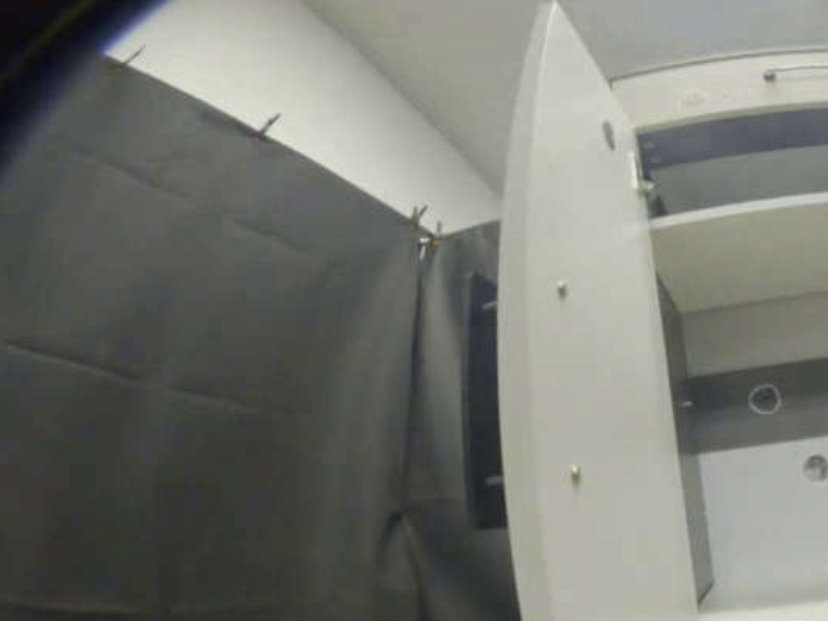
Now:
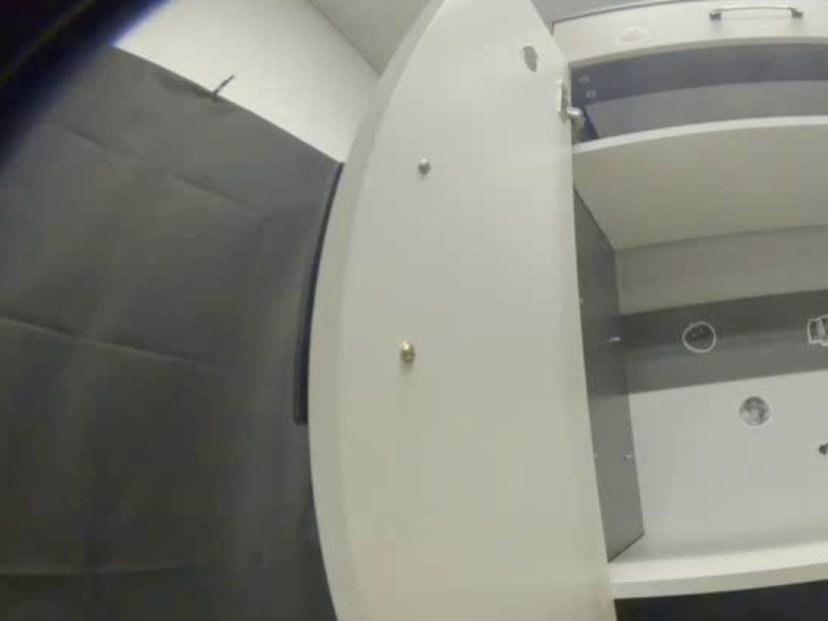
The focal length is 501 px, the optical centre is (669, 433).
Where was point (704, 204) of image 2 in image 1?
[769, 272]
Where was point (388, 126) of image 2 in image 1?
[530, 249]
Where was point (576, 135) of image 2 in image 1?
[651, 210]
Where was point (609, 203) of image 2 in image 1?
[678, 271]
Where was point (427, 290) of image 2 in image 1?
[578, 405]
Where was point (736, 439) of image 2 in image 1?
[800, 496]
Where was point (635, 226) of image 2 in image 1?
[702, 292]
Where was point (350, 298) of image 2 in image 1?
[535, 429]
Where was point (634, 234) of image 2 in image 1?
[700, 299]
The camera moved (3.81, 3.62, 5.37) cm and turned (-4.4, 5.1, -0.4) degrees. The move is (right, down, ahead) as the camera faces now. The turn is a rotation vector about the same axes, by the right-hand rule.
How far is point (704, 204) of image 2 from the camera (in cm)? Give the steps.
Match in image 1: (769, 272)
Lens distortion: too large to triangulate
Depth ≈ 60.6 cm
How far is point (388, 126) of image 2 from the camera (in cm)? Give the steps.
Match in image 1: (530, 249)
Lens distortion: too large to triangulate
Depth ≈ 15.7 cm
